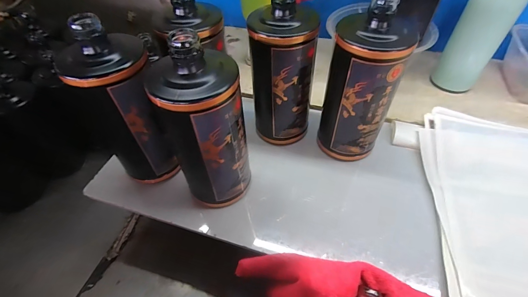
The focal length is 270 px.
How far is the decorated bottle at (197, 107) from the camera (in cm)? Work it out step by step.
Edge pixels: (170, 31), (243, 195)
Physical span ~ 18.5 cm
Span in pixels = sqrt((243 - 170)**2 + (195 - 31)**2) = 180 px
Depth = focal length * physical span / span in pixels = 270 * 18.5 / 180 = 27.8 cm
